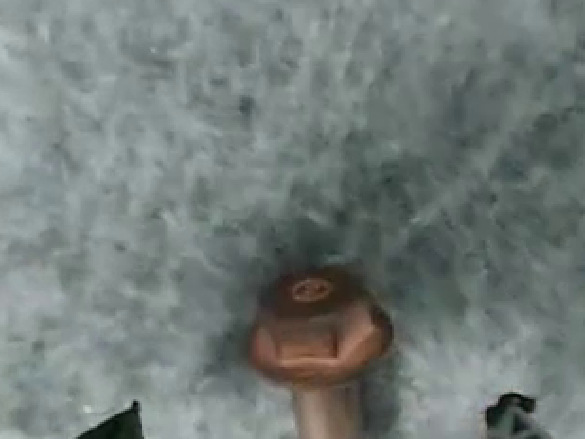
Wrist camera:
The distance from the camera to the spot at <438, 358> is 12.2cm.
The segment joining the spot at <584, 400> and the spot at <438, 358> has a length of 2.2cm.
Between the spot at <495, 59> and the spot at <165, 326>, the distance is 5.4cm.
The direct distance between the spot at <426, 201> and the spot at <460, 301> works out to 1.5cm.
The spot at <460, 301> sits 11.9cm from the camera.
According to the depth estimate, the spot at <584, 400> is 12.5cm from the camera.
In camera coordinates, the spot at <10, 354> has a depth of 11.8cm.
